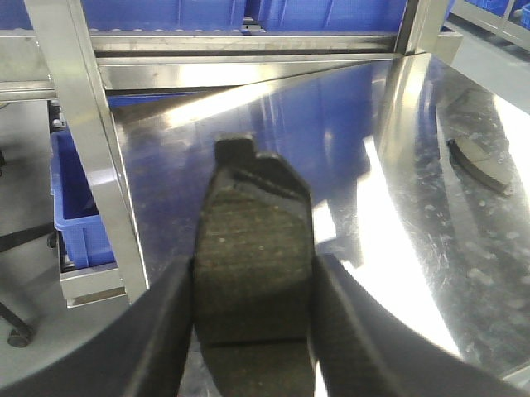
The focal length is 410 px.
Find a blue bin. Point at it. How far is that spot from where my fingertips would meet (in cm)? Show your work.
Where the fingertips would meet: pixel (256, 282), depth: about 12.0 cm
Blue bin: pixel (78, 219), depth: about 86.7 cm
Forward = object depth - fingertip depth = 86.7 - 12.0 = 74.7 cm
Right of the fingertips: about -37.4 cm
Down from the fingertips: about 5.1 cm
Total distance = sqrt(forward^2 + right^2 + down^2) = sqrt(74.7^2 + (-37.4)^2 + 5.1^2) = 83.7 cm
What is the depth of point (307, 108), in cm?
65.3
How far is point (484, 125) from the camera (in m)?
0.62
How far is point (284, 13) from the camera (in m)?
0.76
